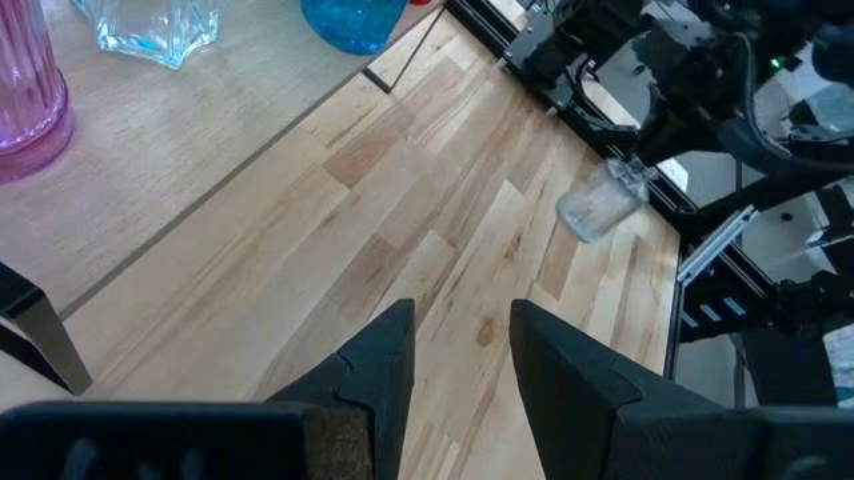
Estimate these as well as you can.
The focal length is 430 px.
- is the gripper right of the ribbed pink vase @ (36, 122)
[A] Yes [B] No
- [A] Yes
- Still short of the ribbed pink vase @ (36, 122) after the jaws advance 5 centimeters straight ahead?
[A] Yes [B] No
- [A] Yes
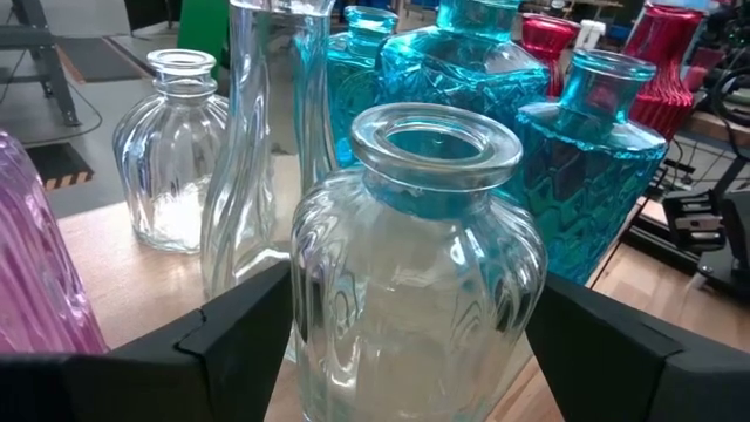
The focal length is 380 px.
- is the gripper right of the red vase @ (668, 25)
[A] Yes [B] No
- [B] No
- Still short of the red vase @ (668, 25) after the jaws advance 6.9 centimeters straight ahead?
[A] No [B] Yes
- [B] Yes
